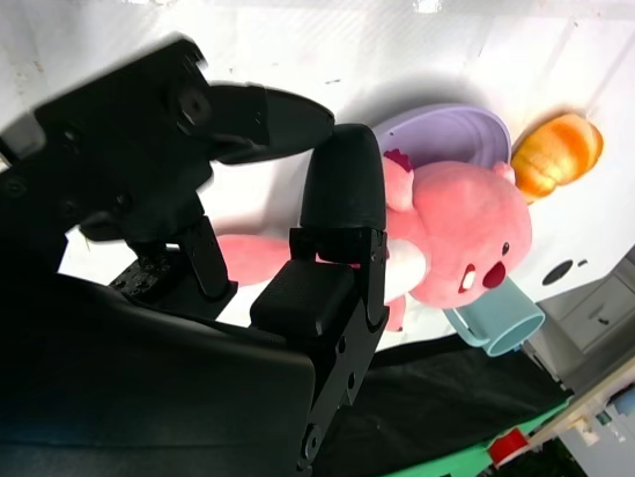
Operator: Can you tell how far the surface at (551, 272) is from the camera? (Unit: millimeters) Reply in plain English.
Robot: Looking through the camera, the surface at (551, 272) is about 703 millimetres away.
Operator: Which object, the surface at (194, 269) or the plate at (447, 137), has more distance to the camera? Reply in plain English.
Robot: Of the surface at (194, 269) and the plate at (447, 137), the one sitting further away is the plate at (447, 137).
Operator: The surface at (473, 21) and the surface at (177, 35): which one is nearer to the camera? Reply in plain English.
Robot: Of the two, the surface at (473, 21) and the surface at (177, 35), the one nearest the camera is the surface at (177, 35).
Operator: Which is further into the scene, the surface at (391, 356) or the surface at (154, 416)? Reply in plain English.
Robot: For the surface at (391, 356) versus the surface at (154, 416), the deeper object is the surface at (391, 356).
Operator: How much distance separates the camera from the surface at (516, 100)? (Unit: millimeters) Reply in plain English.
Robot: The surface at (516, 100) appears at a camera distance of 375 millimetres.
